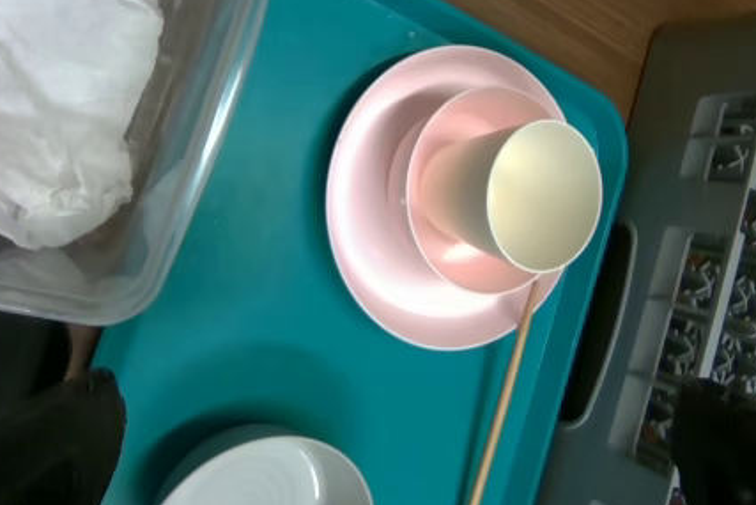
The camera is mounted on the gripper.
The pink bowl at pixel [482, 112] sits 25.6 centimeters from the gripper's fingertips.
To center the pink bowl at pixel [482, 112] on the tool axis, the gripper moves 4.7 centimeters right and 3.0 centimeters down.
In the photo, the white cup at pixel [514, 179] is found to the right of the gripper.
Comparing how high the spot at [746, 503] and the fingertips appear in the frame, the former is lower.
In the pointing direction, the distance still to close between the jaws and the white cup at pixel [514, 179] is 18.5 centimeters.
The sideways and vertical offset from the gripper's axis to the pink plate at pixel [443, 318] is 2.7 centimeters right and 15.7 centimeters down.
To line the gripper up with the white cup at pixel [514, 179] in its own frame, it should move 5.6 centimeters right and 4.4 centimeters down.
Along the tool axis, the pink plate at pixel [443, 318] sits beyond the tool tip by 22.4 centimeters.
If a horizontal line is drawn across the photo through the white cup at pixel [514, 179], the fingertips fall below it.
